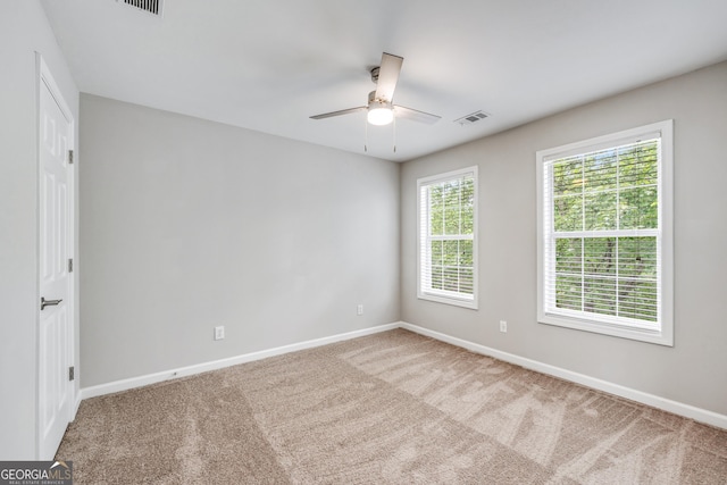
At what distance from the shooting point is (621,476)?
184 centimetres

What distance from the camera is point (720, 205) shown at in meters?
2.29

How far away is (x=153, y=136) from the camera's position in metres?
3.01

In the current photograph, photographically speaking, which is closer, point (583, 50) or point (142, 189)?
point (583, 50)

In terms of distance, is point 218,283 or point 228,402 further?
point 218,283

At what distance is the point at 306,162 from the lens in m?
3.99

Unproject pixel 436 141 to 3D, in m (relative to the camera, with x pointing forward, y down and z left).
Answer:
(3.98, -1.23, -0.89)

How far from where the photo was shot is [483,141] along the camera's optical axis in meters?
3.86

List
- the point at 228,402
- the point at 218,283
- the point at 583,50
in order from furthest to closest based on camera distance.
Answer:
the point at 218,283, the point at 228,402, the point at 583,50

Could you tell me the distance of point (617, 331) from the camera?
2771 millimetres

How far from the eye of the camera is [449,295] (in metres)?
4.31

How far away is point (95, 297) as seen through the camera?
2742 mm

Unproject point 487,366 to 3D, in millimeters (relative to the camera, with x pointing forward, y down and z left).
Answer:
(3434, 1303, -1309)

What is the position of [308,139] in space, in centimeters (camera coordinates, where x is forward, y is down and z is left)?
(389, -123, 66)

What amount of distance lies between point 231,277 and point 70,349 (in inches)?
53.4

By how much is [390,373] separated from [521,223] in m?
2.09

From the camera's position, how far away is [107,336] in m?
2.79

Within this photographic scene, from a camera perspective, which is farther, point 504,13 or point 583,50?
point 583,50

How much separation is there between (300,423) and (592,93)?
351 cm

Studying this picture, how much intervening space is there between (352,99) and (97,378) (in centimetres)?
322

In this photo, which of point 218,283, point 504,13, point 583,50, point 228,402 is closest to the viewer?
point 504,13

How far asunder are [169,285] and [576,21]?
3.68 meters

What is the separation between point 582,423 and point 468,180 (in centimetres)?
274
